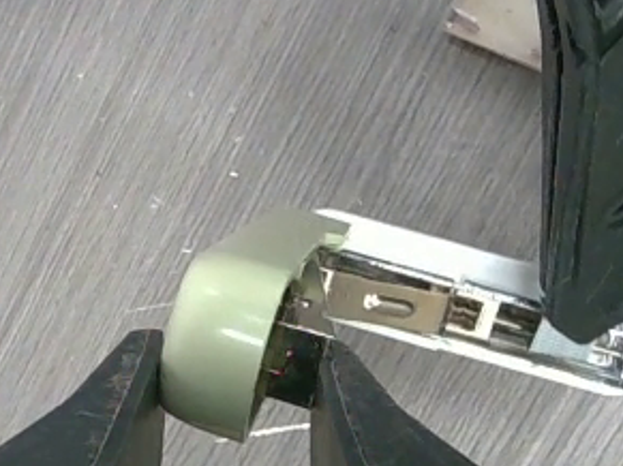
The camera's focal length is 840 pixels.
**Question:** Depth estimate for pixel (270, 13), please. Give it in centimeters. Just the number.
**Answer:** 32.0

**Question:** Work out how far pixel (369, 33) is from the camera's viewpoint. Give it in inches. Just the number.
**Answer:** 12.2

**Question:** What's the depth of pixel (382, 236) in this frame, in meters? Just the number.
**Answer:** 0.224

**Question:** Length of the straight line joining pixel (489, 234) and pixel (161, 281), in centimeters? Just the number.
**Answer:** 12.4

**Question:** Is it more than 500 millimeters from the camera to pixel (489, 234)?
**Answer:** No

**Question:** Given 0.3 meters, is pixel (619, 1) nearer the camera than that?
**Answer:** Yes

